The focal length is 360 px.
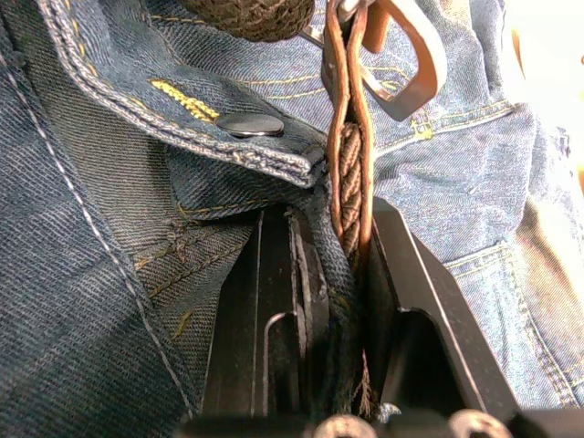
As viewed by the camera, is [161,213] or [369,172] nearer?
[369,172]

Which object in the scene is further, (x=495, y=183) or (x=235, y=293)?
(x=495, y=183)

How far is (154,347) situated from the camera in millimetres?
86

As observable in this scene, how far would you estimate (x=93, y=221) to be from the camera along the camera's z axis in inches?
3.49

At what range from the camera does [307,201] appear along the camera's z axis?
0.083 m

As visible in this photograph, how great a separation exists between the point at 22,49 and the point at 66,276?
56 millimetres

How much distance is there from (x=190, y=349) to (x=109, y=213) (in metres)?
0.040

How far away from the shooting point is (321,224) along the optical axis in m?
0.075

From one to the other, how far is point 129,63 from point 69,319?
6.1 centimetres

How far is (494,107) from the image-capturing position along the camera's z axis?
0.876ft

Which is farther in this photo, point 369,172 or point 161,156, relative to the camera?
point 161,156

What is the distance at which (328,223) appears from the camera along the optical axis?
0.075 metres

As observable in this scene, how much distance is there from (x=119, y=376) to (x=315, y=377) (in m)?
0.046

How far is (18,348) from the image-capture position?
0.244ft

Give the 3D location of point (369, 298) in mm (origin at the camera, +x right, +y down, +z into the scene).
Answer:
(15, 17, 69)

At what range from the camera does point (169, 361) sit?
8.7cm

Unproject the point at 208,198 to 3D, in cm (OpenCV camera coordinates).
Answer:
(-2.2, -0.4, 9.6)
